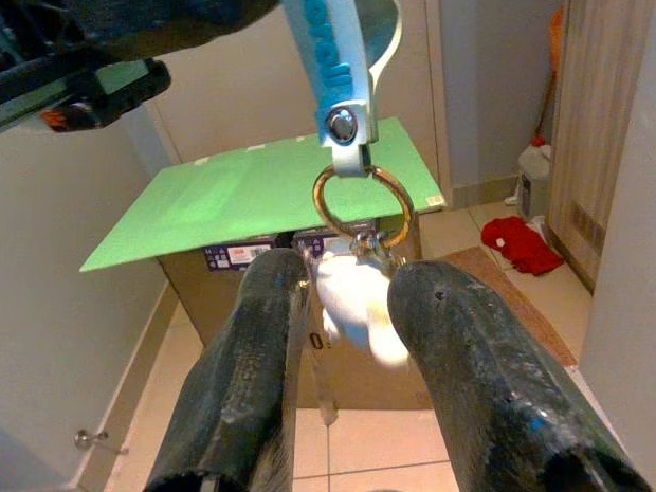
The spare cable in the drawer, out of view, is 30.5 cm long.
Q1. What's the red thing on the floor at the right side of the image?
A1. It's a crumpled red cloth.

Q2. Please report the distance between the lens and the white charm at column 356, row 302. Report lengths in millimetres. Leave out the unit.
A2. 109

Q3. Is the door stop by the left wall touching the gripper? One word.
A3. No

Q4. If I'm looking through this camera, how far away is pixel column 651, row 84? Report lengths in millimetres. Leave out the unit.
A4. 553

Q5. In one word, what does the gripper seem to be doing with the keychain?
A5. Holding

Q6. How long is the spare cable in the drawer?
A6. 30.5 cm

